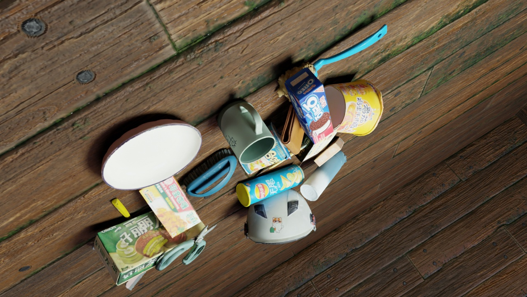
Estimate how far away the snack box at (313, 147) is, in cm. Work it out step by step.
Edge pixels: (299, 160), (335, 131)
Physical span parallel to the image plane ≈ 13.1 cm
Apparent span = √((335 - 299)² + (160 - 131)²) = 46 px
Focal length ≈ 380 px
Distance from the camera = focal length × physical span / apparent span = 380 × 13.1 / 46 = 108.2 cm
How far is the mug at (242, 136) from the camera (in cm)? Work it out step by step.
Edge pixels: (227, 105), (261, 157)
Physical span parallel to the image plane ≈ 12.2 cm
Apparent span = √((261 - 227)² + (157 - 105)²) = 62 px
Distance from the camera = focal length × physical span / apparent span = 380 × 12.2 / 62 = 74.8 cm
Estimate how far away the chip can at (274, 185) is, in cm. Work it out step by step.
Edge pixels: (237, 197), (302, 170)
Physical span parallel to the image plane ≈ 21.5 cm
Apparent span = √((302 - 237)² + (197 - 170)²) = 70 px
Distance from the camera = focal length × physical span / apparent span = 380 × 21.5 / 70 = 116.7 cm
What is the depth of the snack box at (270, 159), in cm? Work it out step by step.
Edge pixels: (244, 169), (287, 149)
Physical span parallel to the image plane ≈ 12.6 cm
Apparent span = √((287 - 244)² + (169 - 149)²) = 47 px
Distance from the camera = focal length × physical span / apparent span = 380 × 12.6 / 47 = 101.9 cm
